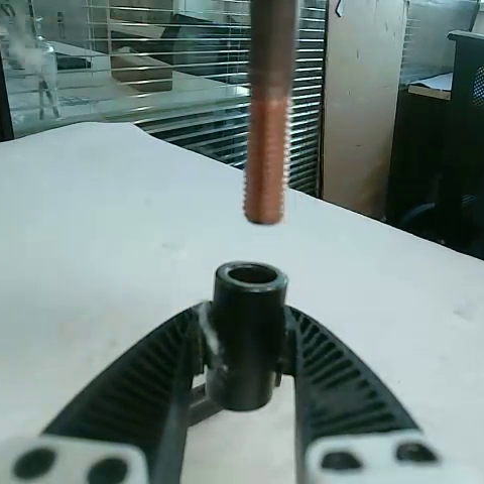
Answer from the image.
How broad is the black sleeve at 249,338 (cm)? Leave out the unit.

2

What distance is the black sleeve at 249,338 from the camera at (cm)? Leave out the unit.

12

What's the biggest dimension of the black sleeve at 249,338 (cm)? Leave out the unit.

4

